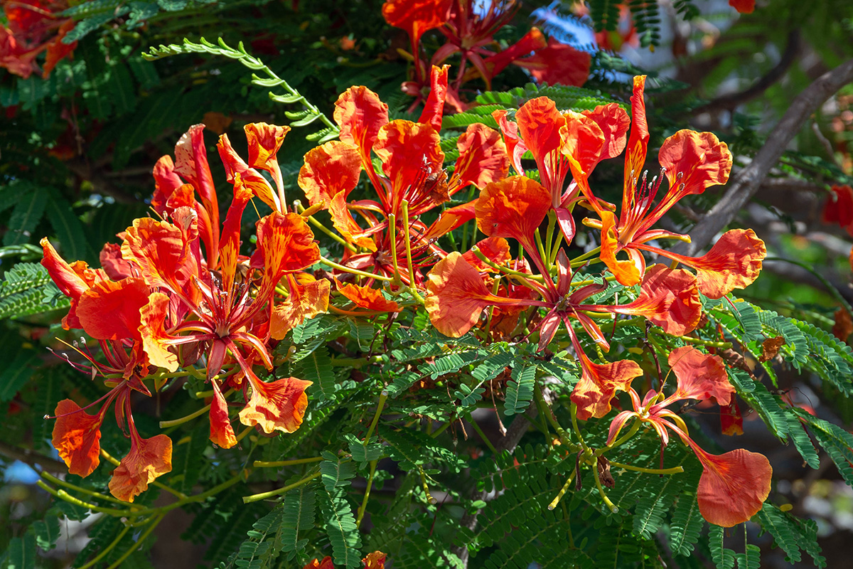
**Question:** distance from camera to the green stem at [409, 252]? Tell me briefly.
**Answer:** 49.8 cm.

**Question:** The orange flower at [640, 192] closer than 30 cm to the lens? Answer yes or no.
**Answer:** no

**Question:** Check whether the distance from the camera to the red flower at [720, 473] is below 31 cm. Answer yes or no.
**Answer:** no

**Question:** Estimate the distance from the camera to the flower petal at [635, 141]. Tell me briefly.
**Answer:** 50.9 cm.

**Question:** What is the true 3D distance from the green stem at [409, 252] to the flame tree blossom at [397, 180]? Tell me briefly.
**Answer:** Roughly 5.4 cm in a straight line.

